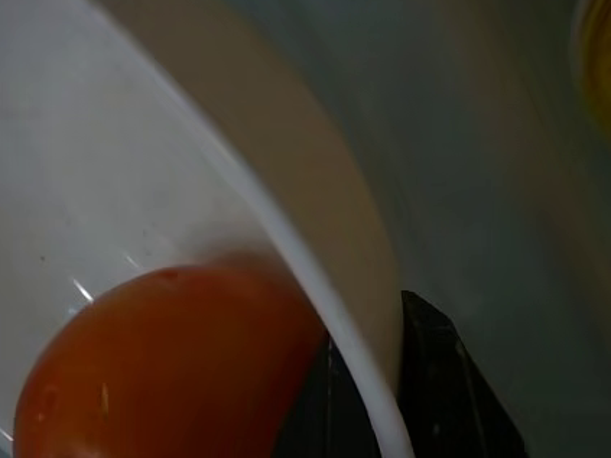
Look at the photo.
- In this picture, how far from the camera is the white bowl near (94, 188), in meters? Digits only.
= 0.155
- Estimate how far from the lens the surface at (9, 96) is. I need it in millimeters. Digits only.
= 140
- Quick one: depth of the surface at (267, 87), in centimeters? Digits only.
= 7.3
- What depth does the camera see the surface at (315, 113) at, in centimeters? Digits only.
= 8.5
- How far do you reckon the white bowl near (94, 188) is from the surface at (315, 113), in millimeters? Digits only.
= 89
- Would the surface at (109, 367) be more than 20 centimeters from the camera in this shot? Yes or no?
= no
